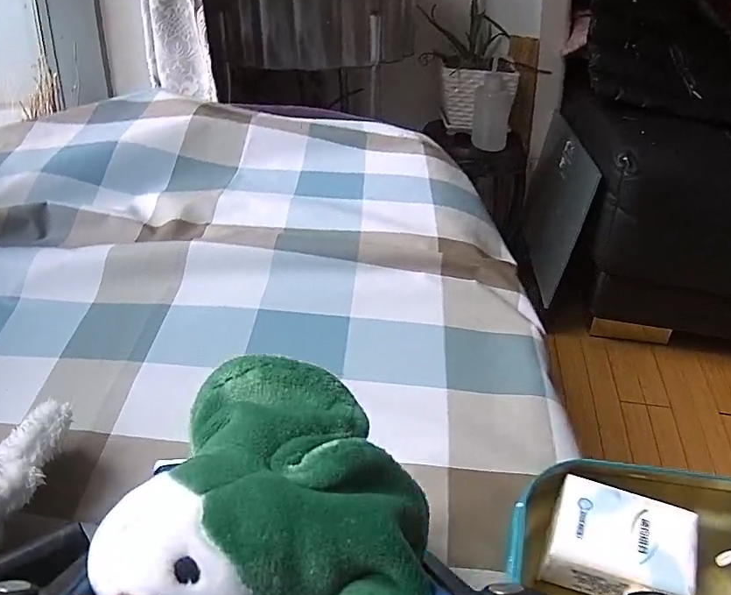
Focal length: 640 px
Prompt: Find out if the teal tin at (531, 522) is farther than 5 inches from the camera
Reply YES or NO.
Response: YES

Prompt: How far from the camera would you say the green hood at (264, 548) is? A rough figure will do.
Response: 10 centimeters

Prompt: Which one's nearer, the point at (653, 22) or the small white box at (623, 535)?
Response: the small white box at (623, 535)

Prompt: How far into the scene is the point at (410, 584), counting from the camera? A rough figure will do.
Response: 11 centimeters

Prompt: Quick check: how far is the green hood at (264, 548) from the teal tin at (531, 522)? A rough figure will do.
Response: 21 centimeters

